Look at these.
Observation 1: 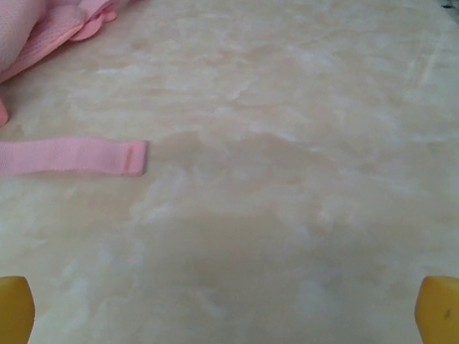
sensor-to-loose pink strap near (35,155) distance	24 centimetres
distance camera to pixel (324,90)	29 centimetres
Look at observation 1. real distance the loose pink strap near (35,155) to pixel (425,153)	25 centimetres
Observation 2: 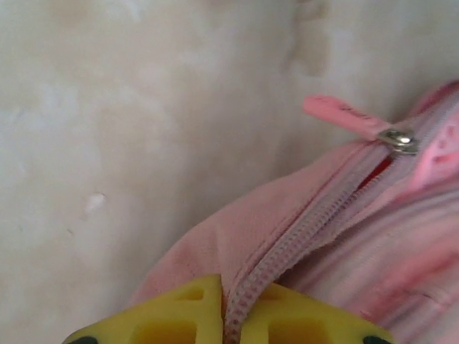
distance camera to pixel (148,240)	17 centimetres
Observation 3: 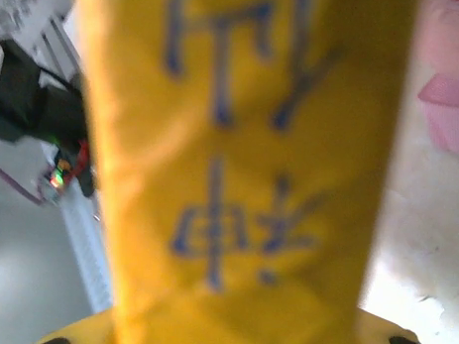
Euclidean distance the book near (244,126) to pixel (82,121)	44 centimetres
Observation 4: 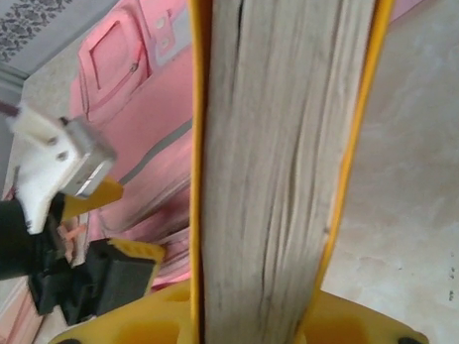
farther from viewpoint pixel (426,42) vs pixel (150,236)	pixel (150,236)
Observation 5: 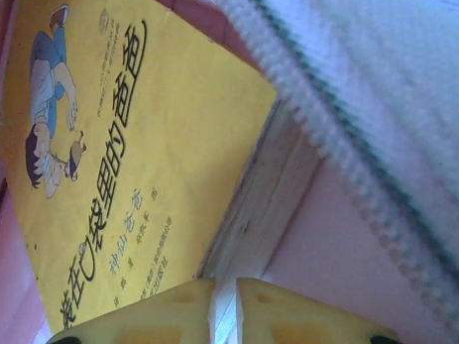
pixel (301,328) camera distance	7 centimetres
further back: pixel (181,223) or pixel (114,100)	pixel (114,100)
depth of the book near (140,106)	12 centimetres
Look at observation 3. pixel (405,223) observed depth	22 centimetres
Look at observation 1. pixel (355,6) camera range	37 centimetres
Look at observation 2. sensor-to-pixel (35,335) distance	15 centimetres
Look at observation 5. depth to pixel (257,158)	9 centimetres
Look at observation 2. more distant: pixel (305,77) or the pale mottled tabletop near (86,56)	pixel (305,77)
